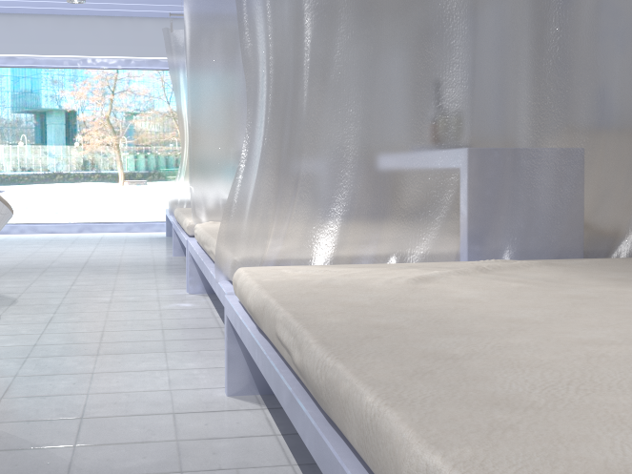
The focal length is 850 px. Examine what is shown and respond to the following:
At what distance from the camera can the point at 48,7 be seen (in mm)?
8863

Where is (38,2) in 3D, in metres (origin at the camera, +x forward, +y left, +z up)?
(8.84, 2.96, 2.50)

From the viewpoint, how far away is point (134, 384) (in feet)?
8.81

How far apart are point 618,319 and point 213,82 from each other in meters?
3.51

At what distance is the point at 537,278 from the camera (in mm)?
2119

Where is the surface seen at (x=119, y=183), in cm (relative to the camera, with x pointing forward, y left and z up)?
(1124, 263, 72)

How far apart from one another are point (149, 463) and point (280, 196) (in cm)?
94

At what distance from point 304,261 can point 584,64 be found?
3.66ft

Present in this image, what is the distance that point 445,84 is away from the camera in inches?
105

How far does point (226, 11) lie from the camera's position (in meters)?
4.69

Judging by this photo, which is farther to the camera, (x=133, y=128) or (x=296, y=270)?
(x=133, y=128)

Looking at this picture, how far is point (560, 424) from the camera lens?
908 millimetres

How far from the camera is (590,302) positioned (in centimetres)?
174

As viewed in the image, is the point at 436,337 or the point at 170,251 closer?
the point at 436,337

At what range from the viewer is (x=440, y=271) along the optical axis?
7.06 ft

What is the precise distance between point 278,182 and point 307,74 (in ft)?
1.14

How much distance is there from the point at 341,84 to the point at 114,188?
907 cm

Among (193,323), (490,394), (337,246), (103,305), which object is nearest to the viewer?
(490,394)

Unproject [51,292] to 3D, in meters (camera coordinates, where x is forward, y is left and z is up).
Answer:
(4.78, 1.50, -0.31)

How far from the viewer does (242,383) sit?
256 centimetres

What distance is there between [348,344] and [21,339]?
245cm

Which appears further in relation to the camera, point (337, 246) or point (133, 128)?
point (133, 128)

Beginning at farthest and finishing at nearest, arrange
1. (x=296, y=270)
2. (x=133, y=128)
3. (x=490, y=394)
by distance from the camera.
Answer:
1. (x=133, y=128)
2. (x=296, y=270)
3. (x=490, y=394)
